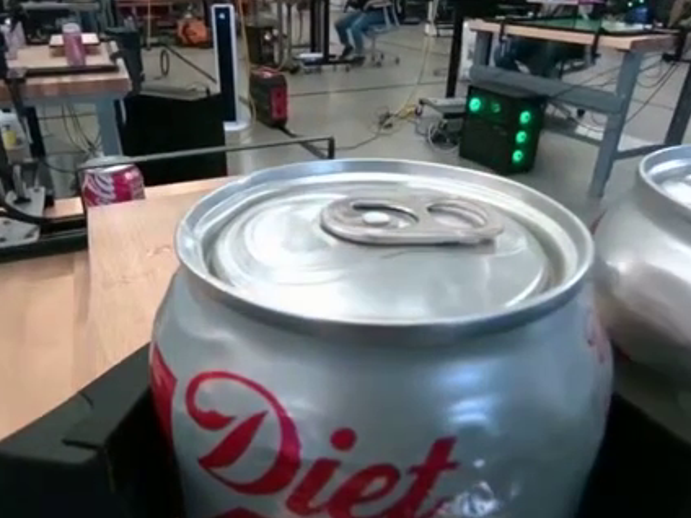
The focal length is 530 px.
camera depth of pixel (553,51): 367.6 cm
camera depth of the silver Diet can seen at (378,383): 5.6 cm
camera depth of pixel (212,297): 6.2 cm
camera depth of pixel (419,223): 7.2 cm
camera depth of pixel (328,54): 562.6 cm
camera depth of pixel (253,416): 5.8 cm
